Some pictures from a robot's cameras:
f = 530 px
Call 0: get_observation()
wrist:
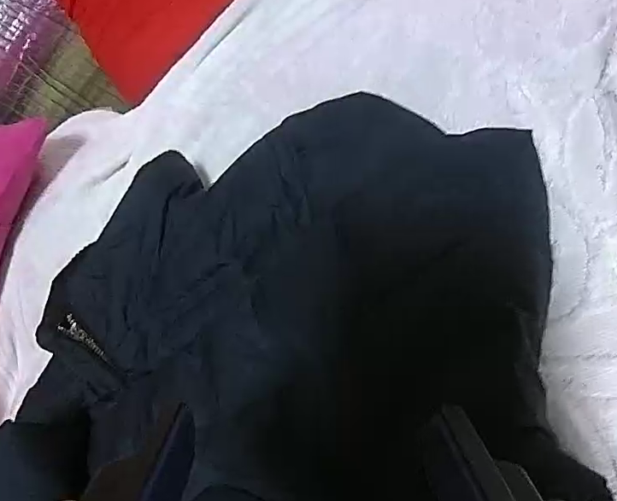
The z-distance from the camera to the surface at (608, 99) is 19.3 cm.
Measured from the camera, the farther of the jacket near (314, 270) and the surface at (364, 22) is the surface at (364, 22).
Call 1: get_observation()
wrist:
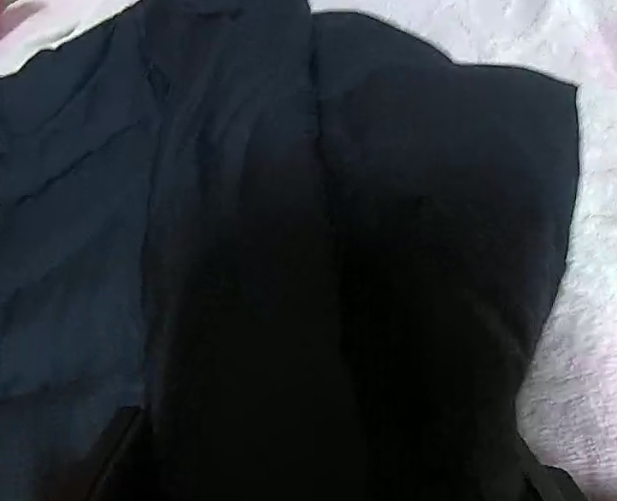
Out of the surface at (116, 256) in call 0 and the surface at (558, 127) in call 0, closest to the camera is the surface at (558, 127) in call 0.
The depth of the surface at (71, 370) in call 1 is 14.8 cm.
